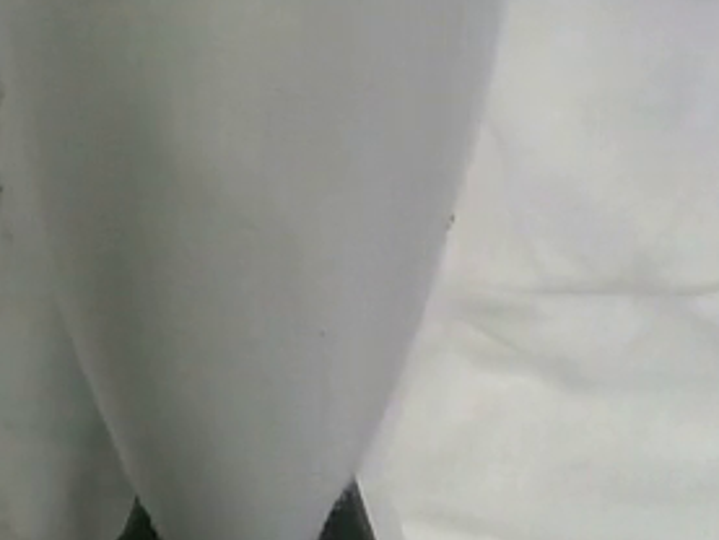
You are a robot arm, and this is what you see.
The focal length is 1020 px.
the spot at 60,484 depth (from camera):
0.162 metres
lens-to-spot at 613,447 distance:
0.192 metres
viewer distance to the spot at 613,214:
0.187 metres
